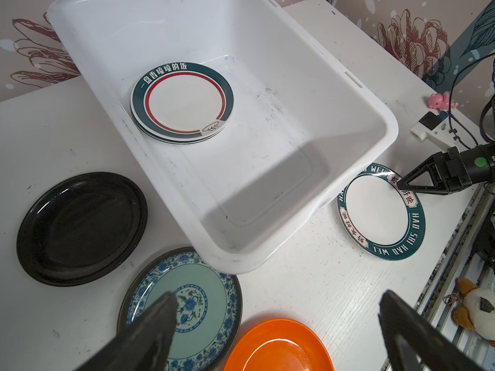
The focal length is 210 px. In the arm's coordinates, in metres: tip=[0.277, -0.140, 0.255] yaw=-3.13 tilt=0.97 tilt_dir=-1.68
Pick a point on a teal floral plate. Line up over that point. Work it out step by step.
Teal floral plate: pixel (208, 291)
Spot straight below the gripper: (247, 301)
Gap right in the image ≈ -0.057 m
Gap up in the image ≈ 0.012 m
Image right, in the arm's axes = (cos(yaw), sin(yaw)) = (cos(-3.13), sin(-3.13)) = (-1.000, -0.012)
Image up, in the arm's axes = (-sin(yaw), cos(yaw)) = (0.012, -1.000)
Move = gap right × image right + gap up × image up = -0.057 × (-1.000, -0.012) + 0.012 × (0.012, -1.000) = (0.057, -0.011) m
Goal = tip + move = (0.277, -0.140) + (0.057, -0.011) = (0.334, -0.151) m
Distance to move = √(0.057² + (-0.011)²) = 0.058 m
Already lined up (within 0.02 m)? 0.058 ≥ 0.02, so no
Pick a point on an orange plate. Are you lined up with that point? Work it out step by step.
Orange plate: pixel (282, 345)
Spot straight below the gripper: (247, 301)
Gap right in the image ≈ 0.050 m
Gap up in the image ≈ -0.052 m
Image right, in the arm's axes = (cos(yaw), sin(yaw)) = (cos(-3.13), sin(-3.13)) = (-1.000, -0.012)
Image up, in the arm's axes = (-sin(yaw), cos(yaw)) = (0.012, -1.000)
Move = gap right × image right + gap up × image up = 0.050 × (-1.000, -0.012) + (-0.052) × (0.012, -1.000) = (-0.051, 0.051) m
Goal = tip + move = (0.277, -0.140) + (-0.051, 0.051) = (0.226, -0.089) m
Distance to move = √((-0.051)² + 0.051²) = 0.072 m
Lined up (within 0.02 m)? 0.072 ≥ 0.02, so no
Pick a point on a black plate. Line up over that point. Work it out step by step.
Black plate: pixel (82, 228)
Spot straight below the gripper: (247, 301)
Gap right in the image ≈ -0.238 m
Gap up in the image ≈ 0.088 m
Image right, in the arm's axes = (cos(yaw), sin(yaw)) = (cos(-3.13), sin(-3.13)) = (-1.000, -0.012)
Image up, in the arm's axes = (-sin(yaw), cos(yaw)) = (0.012, -1.000)
Move = gap right × image right + gap up × image up = -0.238 × (-1.000, -0.012) + 0.088 × (0.012, -1.000) = (0.239, -0.085) m
Goal = tip + move = (0.277, -0.140) + (0.239, -0.085) = (0.516, -0.225) m
Distance to move = √(0.239² + (-0.085)²) = 0.254 m
Already lined up (within 0.02 m)? 0.254 ≥ 0.02, so no
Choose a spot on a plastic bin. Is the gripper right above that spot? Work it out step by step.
Plastic bin: pixel (243, 186)
Spot straight below the gripper: (247, 301)
Gap right in the image ≈ -0.017 m
Gap up in the image ≈ 0.170 m
Image right, in the arm's axes = (cos(yaw), sin(yaw)) = (cos(-3.13), sin(-3.13)) = (-1.000, -0.012)
Image up, in the arm's axes = (-sin(yaw), cos(yaw)) = (0.012, -1.000)
Move = gap right × image right + gap up × image up = -0.017 × (-1.000, -0.012) + 0.170 × (0.012, -1.000) = (0.019, -0.170) m
Goal = tip + move = (0.277, -0.140) + (0.019, -0.170) = (0.296, -0.310) m
Distance to move = √(0.019² + (-0.170)²) = 0.171 m
Lined up (within 0.02 m)? 0.171 ≥ 0.02, so no
